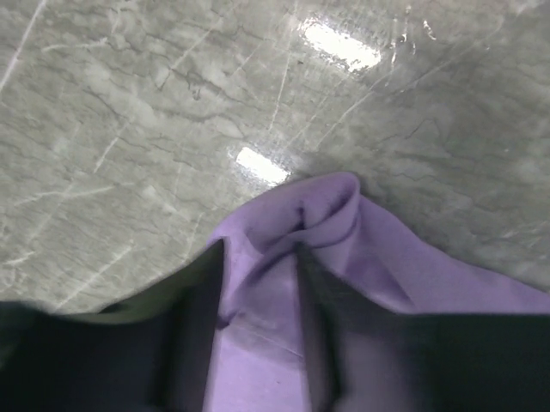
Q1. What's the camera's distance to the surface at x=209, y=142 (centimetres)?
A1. 17.2 cm.

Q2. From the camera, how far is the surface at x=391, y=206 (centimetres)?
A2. 15.4 cm.

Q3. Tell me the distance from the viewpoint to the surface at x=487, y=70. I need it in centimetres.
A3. 12.6 cm.

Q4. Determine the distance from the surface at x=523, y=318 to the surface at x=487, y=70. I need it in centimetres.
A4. 12.6 cm.

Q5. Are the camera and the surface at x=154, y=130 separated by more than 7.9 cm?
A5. Yes.

